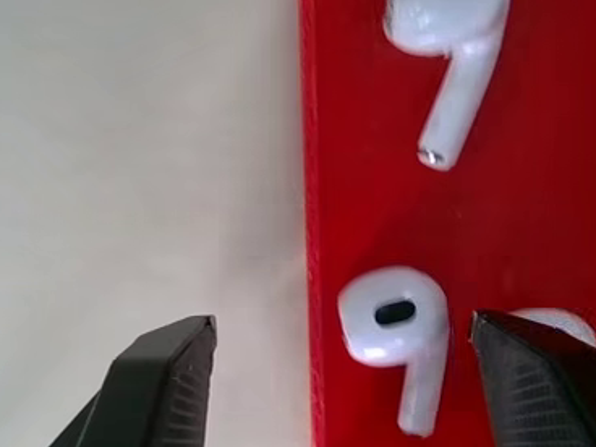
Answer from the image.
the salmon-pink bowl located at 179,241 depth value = No salmon-pink bowl in view
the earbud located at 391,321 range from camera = 5 in
